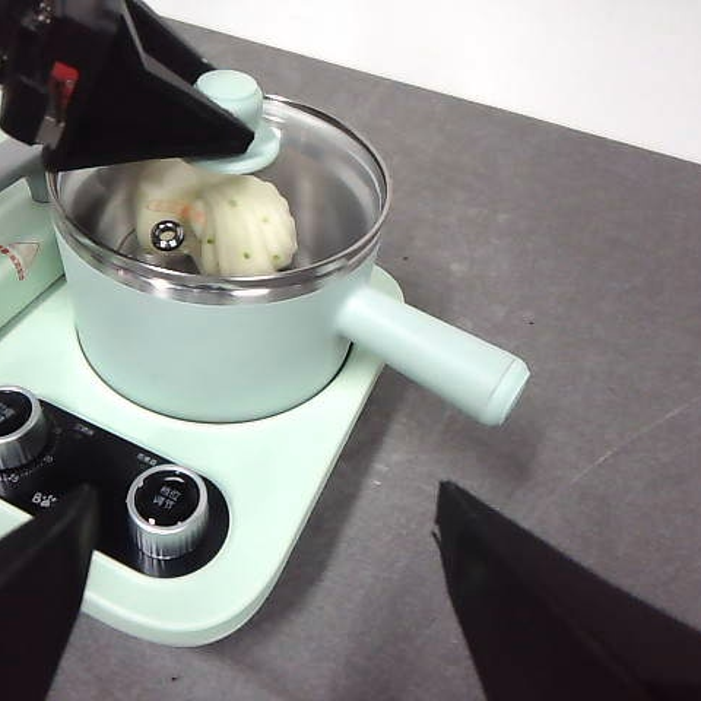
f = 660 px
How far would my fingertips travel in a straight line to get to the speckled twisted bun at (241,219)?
Roughly 20.7 cm.
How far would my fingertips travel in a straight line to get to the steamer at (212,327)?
Roughly 15.6 cm.
